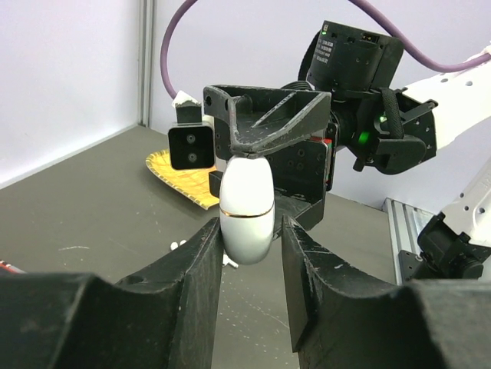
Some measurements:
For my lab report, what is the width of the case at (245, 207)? 0.9in
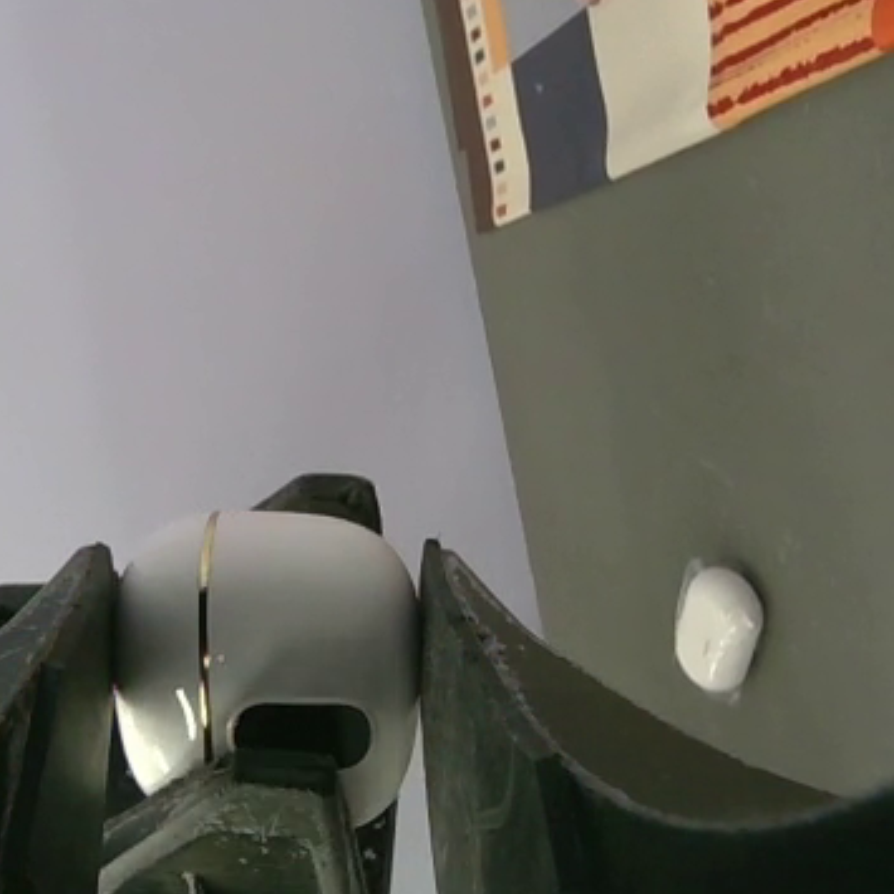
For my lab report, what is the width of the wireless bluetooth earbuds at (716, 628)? 1.6in
